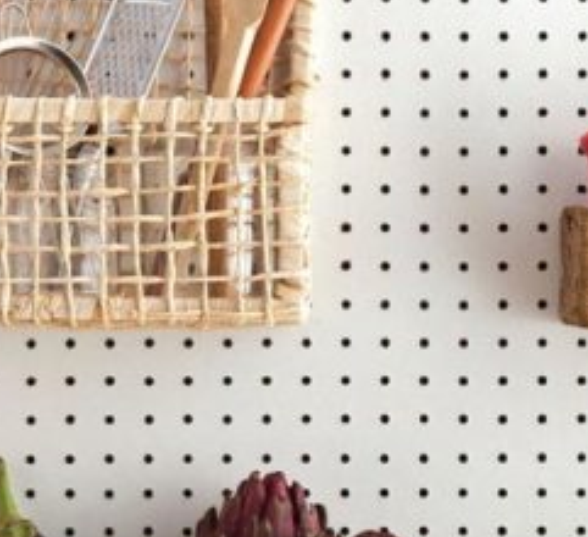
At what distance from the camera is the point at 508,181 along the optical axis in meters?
1.53

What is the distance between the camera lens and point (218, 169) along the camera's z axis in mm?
1378

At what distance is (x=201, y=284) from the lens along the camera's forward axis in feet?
4.55

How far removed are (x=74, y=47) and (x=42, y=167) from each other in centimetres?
20

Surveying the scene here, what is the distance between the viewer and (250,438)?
1.53 m

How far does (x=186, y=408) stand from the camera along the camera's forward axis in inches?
60.6

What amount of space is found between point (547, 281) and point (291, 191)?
0.91 ft

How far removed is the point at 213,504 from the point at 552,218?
1.24 ft

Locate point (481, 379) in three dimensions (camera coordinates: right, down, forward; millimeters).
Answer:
(161, 95, 1528)

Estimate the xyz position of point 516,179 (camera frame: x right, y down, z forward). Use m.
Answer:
(0.19, -0.08, 1.53)

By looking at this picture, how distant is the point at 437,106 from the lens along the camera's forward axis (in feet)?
5.04

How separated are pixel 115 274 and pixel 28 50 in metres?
0.21

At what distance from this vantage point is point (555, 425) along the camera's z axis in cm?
152

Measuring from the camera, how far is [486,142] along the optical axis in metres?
1.53

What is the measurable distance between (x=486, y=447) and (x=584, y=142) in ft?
0.92

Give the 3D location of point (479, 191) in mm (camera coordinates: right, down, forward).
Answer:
(158, -66, 1528)

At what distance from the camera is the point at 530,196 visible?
5.00ft

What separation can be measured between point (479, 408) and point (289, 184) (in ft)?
0.96
